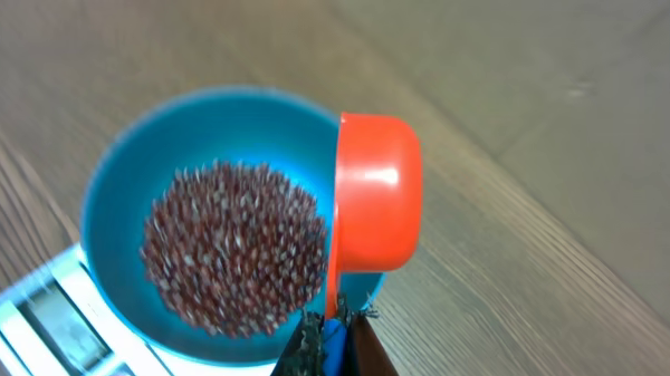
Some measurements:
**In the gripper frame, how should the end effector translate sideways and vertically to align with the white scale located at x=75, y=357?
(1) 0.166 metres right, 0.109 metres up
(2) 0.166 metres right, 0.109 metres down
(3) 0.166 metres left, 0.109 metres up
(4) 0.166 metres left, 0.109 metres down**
(4) 0.166 metres left, 0.109 metres down

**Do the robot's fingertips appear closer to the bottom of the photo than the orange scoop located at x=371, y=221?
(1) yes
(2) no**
(1) yes

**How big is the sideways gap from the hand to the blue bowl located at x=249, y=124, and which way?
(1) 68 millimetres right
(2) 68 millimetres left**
(2) 68 millimetres left

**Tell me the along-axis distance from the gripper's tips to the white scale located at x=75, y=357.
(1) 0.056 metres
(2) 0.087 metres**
(2) 0.087 metres

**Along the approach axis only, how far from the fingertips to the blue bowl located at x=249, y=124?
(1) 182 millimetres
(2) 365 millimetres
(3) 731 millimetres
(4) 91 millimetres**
(1) 182 millimetres

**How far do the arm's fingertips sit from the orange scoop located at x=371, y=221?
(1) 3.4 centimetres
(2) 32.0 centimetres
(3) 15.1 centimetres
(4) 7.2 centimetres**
(1) 3.4 centimetres

